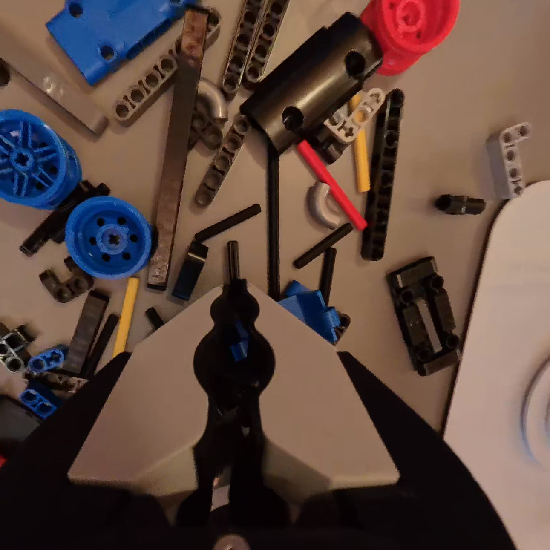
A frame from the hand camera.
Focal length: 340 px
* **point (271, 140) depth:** 14.6 centimetres
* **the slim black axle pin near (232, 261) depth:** 15.3 centimetres
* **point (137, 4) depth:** 13.4 centimetres
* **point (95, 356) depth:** 13.9 centimetres
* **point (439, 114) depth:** 17.7 centimetres
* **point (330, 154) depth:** 15.8 centimetres
